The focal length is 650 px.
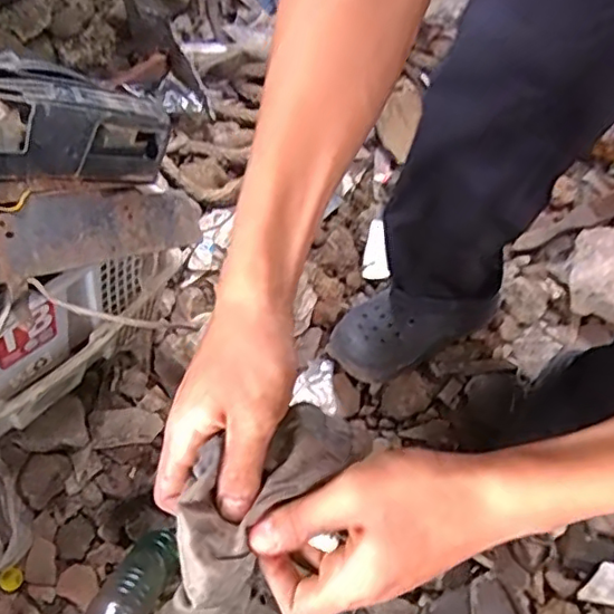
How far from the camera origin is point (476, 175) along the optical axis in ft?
2.322

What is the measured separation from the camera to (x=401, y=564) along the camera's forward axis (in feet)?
0.988

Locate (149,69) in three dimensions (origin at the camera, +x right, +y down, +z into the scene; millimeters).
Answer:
(-282, -415, 1144)

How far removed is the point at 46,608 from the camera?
81.3 cm

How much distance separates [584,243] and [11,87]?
0.833 metres

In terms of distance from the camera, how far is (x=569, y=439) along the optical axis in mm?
313

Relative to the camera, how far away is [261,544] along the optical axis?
1.021ft

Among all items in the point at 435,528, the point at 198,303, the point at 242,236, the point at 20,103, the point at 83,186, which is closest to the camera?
the point at 435,528

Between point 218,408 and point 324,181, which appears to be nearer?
point 218,408

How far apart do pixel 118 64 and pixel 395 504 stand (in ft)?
3.442

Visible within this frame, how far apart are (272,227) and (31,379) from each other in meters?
0.548

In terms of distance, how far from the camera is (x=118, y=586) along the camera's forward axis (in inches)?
28.25

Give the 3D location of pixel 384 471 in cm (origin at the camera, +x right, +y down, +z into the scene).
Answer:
(3.6, 7.9, 31.1)

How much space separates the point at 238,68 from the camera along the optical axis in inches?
47.32

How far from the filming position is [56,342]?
2.509ft

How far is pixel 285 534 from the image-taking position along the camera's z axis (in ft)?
1.018

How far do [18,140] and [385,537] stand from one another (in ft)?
1.789

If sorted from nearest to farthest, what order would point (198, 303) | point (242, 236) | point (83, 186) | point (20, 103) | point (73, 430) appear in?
1. point (242, 236)
2. point (20, 103)
3. point (83, 186)
4. point (73, 430)
5. point (198, 303)

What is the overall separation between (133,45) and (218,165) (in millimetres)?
266

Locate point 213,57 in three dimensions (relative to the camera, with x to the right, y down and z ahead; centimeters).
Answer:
(-16.4, -42.1, 112.4)

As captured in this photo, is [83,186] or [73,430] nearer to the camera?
[83,186]

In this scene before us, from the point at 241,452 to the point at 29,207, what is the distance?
45.1cm
